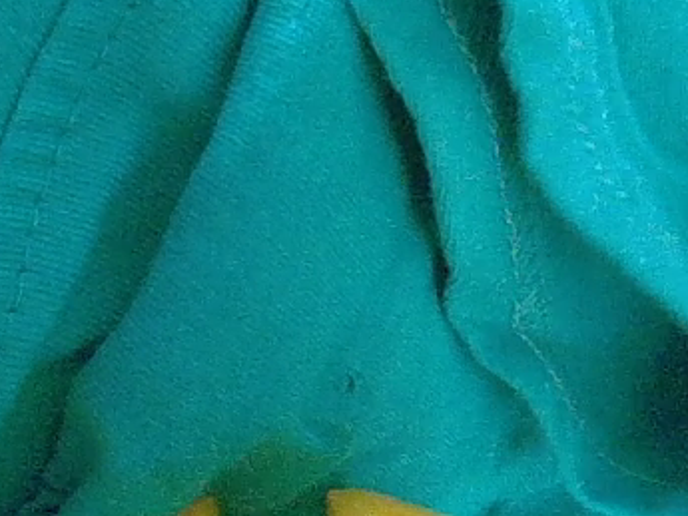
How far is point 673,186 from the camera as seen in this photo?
0.342 ft

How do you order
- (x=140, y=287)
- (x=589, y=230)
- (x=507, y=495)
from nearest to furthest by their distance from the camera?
(x=140, y=287), (x=589, y=230), (x=507, y=495)

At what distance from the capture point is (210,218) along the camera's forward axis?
7.0 cm

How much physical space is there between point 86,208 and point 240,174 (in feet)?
0.046

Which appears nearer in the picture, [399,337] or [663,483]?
[399,337]

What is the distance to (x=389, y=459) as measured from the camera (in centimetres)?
9.2

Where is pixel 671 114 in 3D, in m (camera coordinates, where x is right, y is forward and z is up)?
(0.041, 0.102, 0.018)

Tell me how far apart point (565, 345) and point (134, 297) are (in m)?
0.055

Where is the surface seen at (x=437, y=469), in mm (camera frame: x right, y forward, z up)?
(11, 98, -26)

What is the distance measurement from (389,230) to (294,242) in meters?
0.013

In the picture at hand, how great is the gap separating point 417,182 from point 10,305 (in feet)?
0.140

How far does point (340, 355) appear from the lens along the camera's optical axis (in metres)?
0.082

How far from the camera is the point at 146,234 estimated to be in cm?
7.1

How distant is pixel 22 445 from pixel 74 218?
22 mm

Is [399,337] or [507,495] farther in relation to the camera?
[507,495]

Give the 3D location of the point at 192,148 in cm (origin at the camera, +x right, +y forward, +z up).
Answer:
(-1.4, 7.2, 1.0)

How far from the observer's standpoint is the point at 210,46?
0.070 m

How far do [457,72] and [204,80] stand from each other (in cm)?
2.6

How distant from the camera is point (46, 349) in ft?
0.223

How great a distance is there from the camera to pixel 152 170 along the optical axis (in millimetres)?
70

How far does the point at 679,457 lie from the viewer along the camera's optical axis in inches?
4.35

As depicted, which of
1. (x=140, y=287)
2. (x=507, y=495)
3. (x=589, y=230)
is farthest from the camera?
(x=507, y=495)

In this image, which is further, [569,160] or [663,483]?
[663,483]
